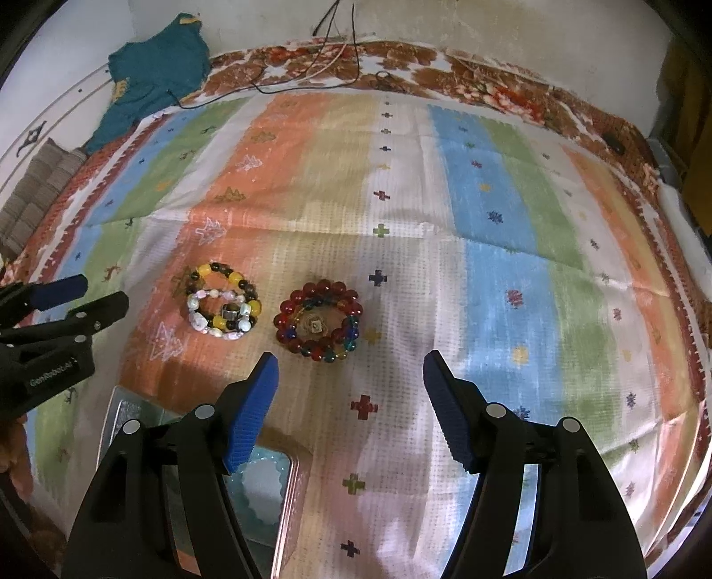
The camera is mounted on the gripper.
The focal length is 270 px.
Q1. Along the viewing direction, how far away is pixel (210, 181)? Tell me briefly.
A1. Along the camera's viewing axis, pixel (210, 181) is 0.321 meters out.

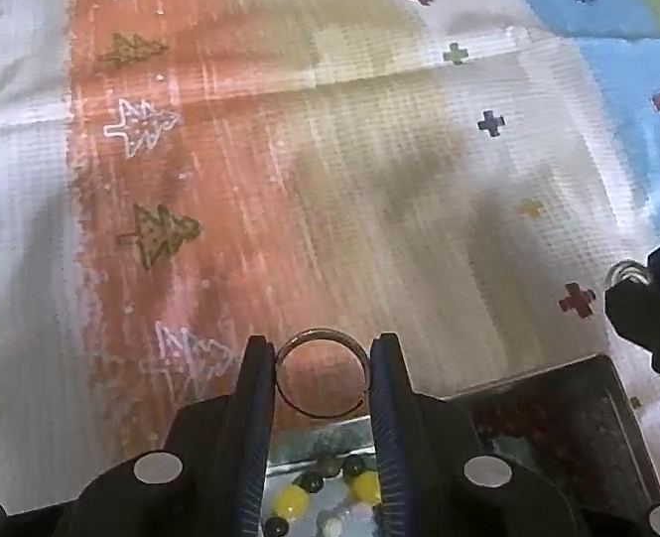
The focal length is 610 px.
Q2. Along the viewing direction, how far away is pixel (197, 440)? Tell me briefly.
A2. Along the camera's viewing axis, pixel (197, 440) is 0.090 meters out.

